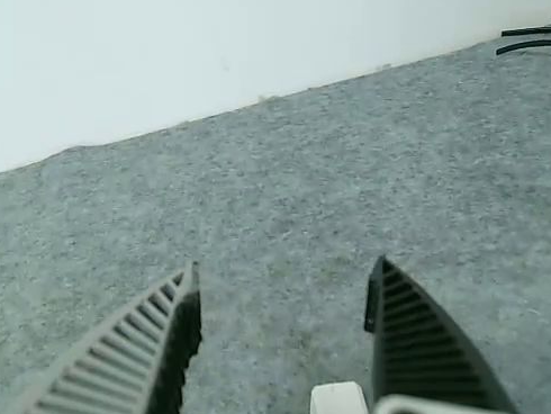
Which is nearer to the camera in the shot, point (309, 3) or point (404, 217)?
point (404, 217)

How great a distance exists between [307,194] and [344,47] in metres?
0.173

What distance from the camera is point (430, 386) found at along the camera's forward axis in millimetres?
85

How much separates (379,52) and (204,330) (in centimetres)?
31.5

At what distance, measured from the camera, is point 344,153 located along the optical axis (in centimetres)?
39.0

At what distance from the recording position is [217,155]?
1.357 ft

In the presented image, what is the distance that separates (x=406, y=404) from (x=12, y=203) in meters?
0.403

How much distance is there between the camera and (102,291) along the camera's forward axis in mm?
314

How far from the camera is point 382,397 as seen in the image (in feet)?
0.274

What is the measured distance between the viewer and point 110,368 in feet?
0.288

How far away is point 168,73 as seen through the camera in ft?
1.419

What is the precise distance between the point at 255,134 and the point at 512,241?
0.707 ft

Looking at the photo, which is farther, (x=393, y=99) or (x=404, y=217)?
(x=393, y=99)

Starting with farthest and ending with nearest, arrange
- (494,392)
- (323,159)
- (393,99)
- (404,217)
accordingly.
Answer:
(393,99)
(323,159)
(404,217)
(494,392)

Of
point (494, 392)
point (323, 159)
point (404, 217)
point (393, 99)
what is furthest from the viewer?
point (393, 99)

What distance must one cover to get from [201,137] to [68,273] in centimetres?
16.6

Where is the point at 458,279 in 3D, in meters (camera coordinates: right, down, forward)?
(0.100, 0.040, 0.285)

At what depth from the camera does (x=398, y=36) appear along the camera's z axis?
18.37 inches

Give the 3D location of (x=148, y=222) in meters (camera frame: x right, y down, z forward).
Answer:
(-0.091, 0.011, 0.361)

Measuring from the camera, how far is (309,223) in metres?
0.336

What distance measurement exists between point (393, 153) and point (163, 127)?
20.9 centimetres

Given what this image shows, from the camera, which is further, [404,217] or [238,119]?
[238,119]

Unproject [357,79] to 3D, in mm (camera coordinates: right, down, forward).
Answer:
(77, -120, 477)
